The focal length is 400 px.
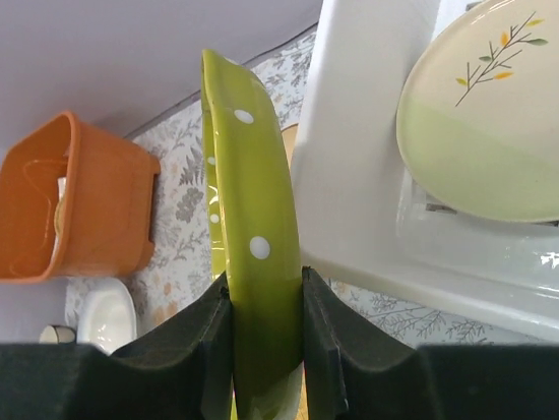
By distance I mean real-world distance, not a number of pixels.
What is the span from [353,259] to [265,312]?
0.654 feet

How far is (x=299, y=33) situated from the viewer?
57.7cm

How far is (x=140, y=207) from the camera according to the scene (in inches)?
26.99

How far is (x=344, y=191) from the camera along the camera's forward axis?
336 mm

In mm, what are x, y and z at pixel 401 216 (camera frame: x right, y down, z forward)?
(121, 6, 397)

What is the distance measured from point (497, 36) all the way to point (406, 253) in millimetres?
206

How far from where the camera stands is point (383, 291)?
0.838 feet

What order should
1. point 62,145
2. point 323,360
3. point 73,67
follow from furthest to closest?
point 62,145 > point 73,67 > point 323,360

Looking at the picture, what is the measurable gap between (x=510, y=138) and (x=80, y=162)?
55.6 centimetres

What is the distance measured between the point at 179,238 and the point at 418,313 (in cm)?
41.3

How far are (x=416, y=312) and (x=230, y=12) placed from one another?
44.1cm

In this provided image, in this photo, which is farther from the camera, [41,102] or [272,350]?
[41,102]

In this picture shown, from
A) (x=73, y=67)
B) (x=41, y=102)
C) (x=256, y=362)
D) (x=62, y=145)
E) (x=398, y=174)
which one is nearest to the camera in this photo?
(x=256, y=362)

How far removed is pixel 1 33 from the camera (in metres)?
0.545

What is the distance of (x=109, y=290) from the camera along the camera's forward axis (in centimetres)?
71.2

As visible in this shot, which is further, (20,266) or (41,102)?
(20,266)

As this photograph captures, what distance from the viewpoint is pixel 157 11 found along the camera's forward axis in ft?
1.735

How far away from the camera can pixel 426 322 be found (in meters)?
0.384

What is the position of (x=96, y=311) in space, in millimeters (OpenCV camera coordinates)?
(-347, 192, 740)

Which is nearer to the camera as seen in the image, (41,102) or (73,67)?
(73,67)

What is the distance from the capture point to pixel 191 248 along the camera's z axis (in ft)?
2.092

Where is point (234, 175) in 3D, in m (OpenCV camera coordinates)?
(-0.013, -0.010, 0.115)

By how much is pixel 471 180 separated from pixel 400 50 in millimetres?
143
